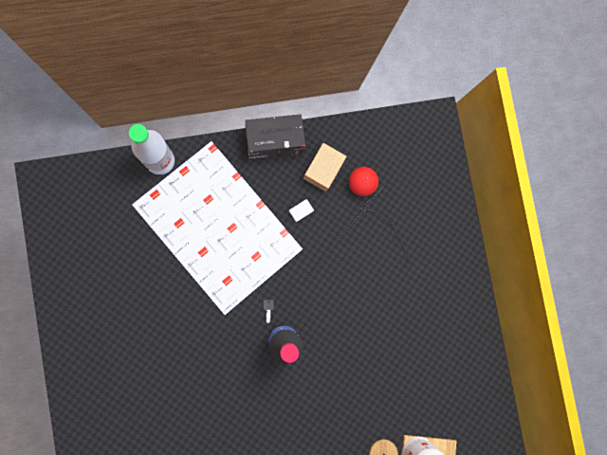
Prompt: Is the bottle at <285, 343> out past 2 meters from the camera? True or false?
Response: False

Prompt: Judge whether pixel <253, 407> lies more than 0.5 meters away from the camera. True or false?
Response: True

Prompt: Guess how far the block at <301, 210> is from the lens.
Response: 1.20 meters

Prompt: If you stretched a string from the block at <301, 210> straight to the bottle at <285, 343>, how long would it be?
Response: 0.32 meters

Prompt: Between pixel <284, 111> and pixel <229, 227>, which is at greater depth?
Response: Pixel <284, 111>

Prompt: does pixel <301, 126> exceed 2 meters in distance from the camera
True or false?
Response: False

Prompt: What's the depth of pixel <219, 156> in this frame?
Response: 1.22 meters

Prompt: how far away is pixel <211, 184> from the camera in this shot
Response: 1.21 meters

